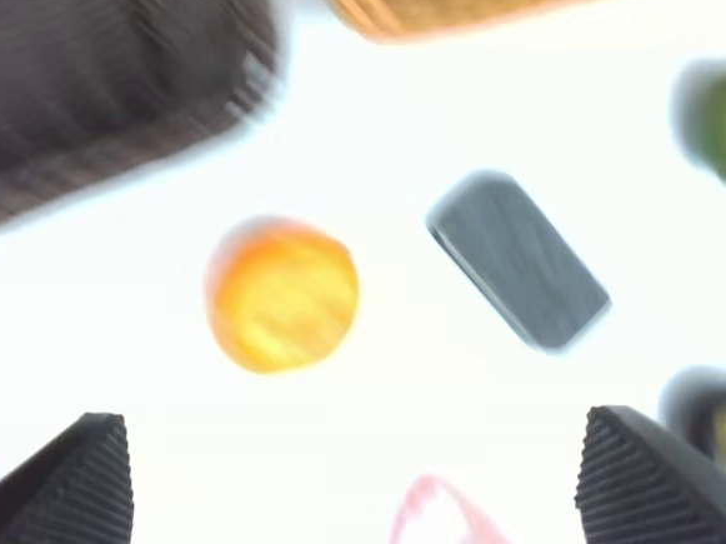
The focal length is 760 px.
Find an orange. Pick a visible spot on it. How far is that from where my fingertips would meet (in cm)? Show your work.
Where the fingertips would meet: at (354, 433), depth ≈ 12.4 cm
Orange: at (283, 295), depth ≈ 33.2 cm
Ahead = object depth − fingertip depth = 33.2 − 12.4 = 20.8 cm
Right of the fingertips ≈ -2.6 cm
Down from the fingertips ≈ -1.0 cm
Distance = √(ahead² + right² + down²) = √(20.8² + (-2.6)² + (-1.0)²) = 21.0 cm
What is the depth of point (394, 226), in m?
0.387
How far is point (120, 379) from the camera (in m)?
0.348
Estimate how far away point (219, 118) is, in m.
0.320
